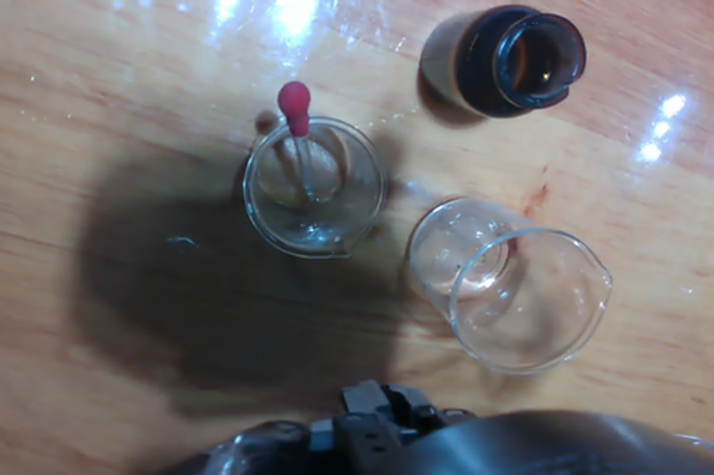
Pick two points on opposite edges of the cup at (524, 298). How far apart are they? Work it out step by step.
Physical size ≈ 14.4 cm
Endpoints: (409, 251), (596, 328)
Size in the image = √((596 − 409)² + (328 − 251)²) = 202 px
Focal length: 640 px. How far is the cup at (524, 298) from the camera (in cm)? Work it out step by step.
Depth = focal length × physical size ÷ size in the image = 640 × 14.4 ÷ 202 = 45.6 cm
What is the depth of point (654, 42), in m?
0.39
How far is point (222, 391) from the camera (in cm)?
44.1
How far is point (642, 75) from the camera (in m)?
0.40
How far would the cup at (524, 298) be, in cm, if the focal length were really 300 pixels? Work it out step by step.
Depth = focal length × physical size ÷ size in the image = 300 × 14.4 ÷ 202 = 21.4 cm
